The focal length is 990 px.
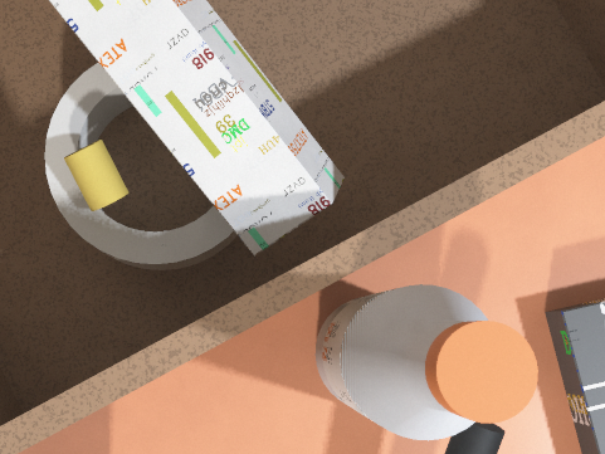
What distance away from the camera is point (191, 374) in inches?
20.42

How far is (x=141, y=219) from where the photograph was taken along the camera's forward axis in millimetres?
522

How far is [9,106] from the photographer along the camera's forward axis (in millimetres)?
523

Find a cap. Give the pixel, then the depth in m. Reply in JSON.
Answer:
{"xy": [96, 175], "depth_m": 0.455}

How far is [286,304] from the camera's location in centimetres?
40.6

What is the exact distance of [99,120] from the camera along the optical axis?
19.86 inches

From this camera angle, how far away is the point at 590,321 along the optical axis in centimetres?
51.0

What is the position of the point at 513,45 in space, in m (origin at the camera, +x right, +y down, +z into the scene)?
(0.114, -0.098, 0.547)

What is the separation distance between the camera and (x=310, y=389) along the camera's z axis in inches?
20.58

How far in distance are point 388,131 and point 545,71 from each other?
0.091 metres

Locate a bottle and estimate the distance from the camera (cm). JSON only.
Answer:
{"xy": [424, 362], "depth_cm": 31.8}

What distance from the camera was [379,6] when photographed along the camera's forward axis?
544 millimetres

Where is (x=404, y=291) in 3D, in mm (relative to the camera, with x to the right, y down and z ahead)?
(39, 25, 388)
